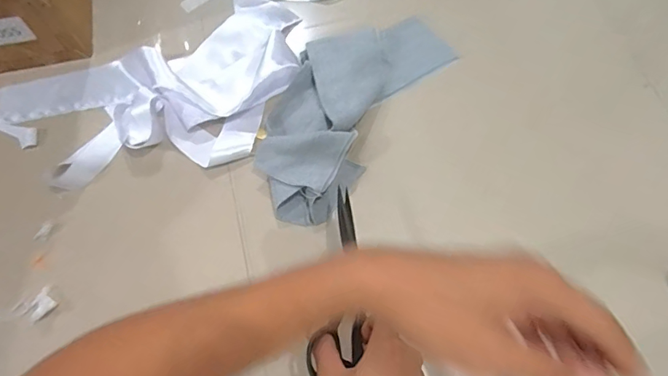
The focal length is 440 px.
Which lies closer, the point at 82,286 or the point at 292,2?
the point at 82,286

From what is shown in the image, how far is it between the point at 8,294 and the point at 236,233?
0.872ft

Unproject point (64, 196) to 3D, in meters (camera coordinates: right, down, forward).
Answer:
(-0.344, 0.011, 0.564)

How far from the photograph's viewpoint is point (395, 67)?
0.636 m

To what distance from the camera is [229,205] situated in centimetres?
56.1

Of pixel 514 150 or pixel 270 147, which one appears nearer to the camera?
pixel 270 147

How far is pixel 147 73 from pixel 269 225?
0.272 meters

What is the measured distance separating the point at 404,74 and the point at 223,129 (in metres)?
0.268

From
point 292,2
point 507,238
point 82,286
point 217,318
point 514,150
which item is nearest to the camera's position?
point 217,318

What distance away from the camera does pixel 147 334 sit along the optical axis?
264mm

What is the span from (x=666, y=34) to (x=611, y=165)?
0.254 meters

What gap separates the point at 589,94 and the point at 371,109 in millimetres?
328

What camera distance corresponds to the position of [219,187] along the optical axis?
571mm

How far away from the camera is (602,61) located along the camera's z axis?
662 mm

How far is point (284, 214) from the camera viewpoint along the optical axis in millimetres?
547

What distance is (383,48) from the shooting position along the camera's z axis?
63.3 cm

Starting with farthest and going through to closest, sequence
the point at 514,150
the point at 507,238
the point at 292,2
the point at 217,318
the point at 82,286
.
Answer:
the point at 292,2 → the point at 514,150 → the point at 507,238 → the point at 82,286 → the point at 217,318

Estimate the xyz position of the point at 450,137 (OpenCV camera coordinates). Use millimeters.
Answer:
(169, -72, 636)

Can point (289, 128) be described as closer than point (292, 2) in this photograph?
Yes

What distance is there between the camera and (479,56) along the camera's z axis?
67.3 centimetres

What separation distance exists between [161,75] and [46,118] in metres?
0.177

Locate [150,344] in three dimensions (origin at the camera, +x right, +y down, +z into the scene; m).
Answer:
(-0.108, 0.093, 0.261)

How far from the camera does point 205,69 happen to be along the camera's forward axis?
653 millimetres
